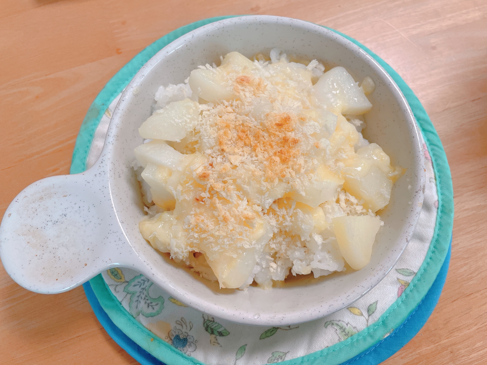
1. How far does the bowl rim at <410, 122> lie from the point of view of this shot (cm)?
approximately 19 centimeters
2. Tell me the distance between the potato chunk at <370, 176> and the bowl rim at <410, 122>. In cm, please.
approximately 3 centimeters
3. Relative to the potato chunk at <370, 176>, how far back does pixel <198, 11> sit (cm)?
approximately 8 centimeters
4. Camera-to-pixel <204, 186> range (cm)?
approximately 18 centimeters
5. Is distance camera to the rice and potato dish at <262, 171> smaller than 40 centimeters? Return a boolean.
true
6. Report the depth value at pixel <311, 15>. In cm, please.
approximately 28 centimeters
